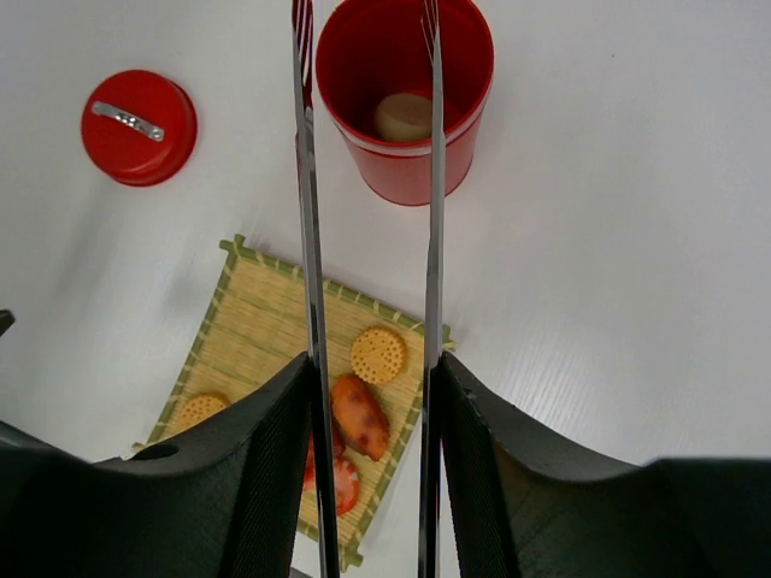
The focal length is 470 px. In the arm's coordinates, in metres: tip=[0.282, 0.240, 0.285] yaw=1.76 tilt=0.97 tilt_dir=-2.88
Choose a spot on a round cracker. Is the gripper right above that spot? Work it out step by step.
Round cracker: pixel (378, 349)
Where the gripper would land: (409, 345)
Offset right in the image ≈ -0.026 m
Offset up in the image ≈ -0.003 m
Image right, in the arm's axes = (cos(yaw), sin(yaw)) = (cos(1.76), sin(1.76)) = (-0.188, 0.982)
Image up, in the arm's axes = (-sin(yaw), cos(yaw)) = (-0.982, -0.188)
Move = offset right × image right + offset up × image up = -0.026 × (-0.188, 0.982) + (-0.003) × (-0.982, -0.188) = (0.008, -0.025) m
Target = tip + move = (0.282, 0.240) + (0.008, -0.025) = (0.290, 0.215) m
Distance to move = √(0.008² + (-0.025)²) = 0.026 m
Lined up (within 0.02 m)? 0.026 ≥ 0.02, so no
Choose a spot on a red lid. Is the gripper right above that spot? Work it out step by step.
Red lid: pixel (137, 123)
Where the gripper would land: (409, 345)
Offset right in the image ≈ -0.240 m
Offset up in the image ≈ 0.197 m
Image right, in the arm's axes = (cos(yaw), sin(yaw)) = (cos(1.76), sin(1.76)) = (-0.188, 0.982)
Image up, in the arm's axes = (-sin(yaw), cos(yaw)) = (-0.982, -0.188)
Move = offset right × image right + offset up × image up = -0.240 × (-0.188, 0.982) + 0.197 × (-0.982, -0.188) = (-0.148, -0.273) m
Target = tip + move = (0.282, 0.240) + (-0.148, -0.273) = (0.134, -0.033) m
Distance to move = √((-0.148)² + (-0.273)²) = 0.311 m
Lined up (within 0.02 m)? 0.311 ≥ 0.02, so no
